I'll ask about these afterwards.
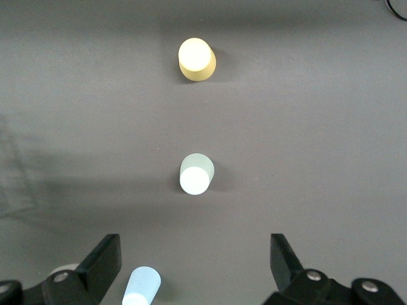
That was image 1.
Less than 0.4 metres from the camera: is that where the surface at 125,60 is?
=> No.
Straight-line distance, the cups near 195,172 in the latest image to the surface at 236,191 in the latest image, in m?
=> 0.135 metres.
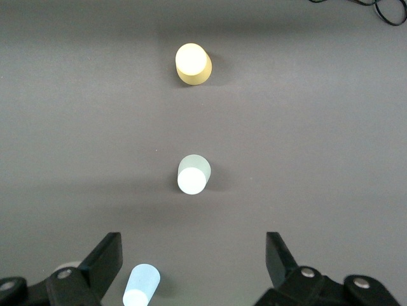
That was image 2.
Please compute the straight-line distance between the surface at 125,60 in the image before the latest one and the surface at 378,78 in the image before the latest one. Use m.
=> 0.527 metres.
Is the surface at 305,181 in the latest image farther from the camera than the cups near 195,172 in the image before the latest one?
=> Yes.
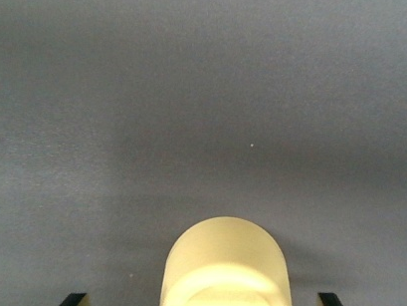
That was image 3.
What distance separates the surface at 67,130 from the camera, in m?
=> 0.245 metres.
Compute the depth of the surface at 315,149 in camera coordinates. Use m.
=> 0.237 metres.
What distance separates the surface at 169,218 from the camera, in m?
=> 0.239 metres.
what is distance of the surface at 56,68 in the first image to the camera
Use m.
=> 0.543 metres.
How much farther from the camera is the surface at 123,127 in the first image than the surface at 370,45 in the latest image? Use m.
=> 0.322 metres.
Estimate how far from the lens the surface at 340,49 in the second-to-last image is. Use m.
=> 0.515 metres.
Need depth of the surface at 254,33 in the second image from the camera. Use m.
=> 0.514 metres.
